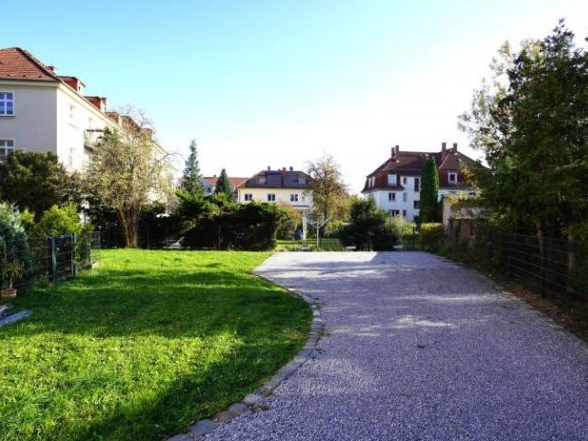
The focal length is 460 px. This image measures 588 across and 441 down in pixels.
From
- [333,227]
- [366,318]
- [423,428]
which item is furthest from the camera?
[333,227]

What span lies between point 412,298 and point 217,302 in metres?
3.63

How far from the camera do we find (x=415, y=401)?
3.78 meters

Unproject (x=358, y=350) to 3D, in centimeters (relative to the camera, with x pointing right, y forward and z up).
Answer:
(75, 527, -152)

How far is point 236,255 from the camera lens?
18014 millimetres

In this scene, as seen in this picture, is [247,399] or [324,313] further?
[324,313]

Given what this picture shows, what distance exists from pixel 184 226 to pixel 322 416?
20.8 metres

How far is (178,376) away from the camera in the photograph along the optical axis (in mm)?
4246

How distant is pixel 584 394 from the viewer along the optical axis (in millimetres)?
3918

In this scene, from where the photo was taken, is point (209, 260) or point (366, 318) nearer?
point (366, 318)

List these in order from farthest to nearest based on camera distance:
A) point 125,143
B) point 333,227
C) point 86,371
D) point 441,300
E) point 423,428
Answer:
point 333,227 → point 125,143 → point 441,300 → point 86,371 → point 423,428

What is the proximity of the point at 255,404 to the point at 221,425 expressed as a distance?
0.43 m

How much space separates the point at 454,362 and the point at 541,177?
478 cm

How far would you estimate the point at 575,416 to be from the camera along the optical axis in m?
3.48

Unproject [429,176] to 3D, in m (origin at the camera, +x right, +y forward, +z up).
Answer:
(13.64, 45.94, 4.40)

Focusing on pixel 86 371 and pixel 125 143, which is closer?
pixel 86 371

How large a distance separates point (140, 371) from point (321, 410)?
1868 mm

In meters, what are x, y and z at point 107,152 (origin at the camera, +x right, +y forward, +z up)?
(-8.58, 21.16, 3.11)

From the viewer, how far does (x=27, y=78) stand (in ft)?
79.2

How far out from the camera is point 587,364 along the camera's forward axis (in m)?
4.71

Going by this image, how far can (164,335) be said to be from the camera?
5702mm

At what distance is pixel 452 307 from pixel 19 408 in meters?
6.40

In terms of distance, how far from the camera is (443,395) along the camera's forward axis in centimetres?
390
